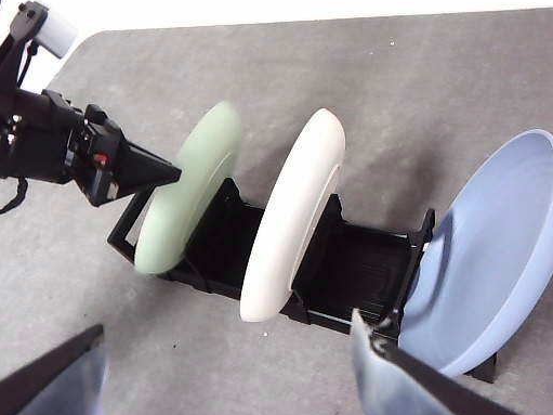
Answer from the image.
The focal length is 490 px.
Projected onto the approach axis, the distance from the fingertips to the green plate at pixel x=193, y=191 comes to 31.3 centimetres.
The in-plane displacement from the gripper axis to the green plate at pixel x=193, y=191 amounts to 3.5 centimetres to the left and 4.3 centimetres down.
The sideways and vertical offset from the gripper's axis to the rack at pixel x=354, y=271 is 12.3 centimetres to the right and 13.1 centimetres down.
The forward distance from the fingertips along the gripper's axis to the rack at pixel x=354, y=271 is 33.1 centimetres.
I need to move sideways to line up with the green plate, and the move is 3.5 centimetres to the left.
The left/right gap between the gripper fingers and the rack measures 12.3 centimetres to the right.
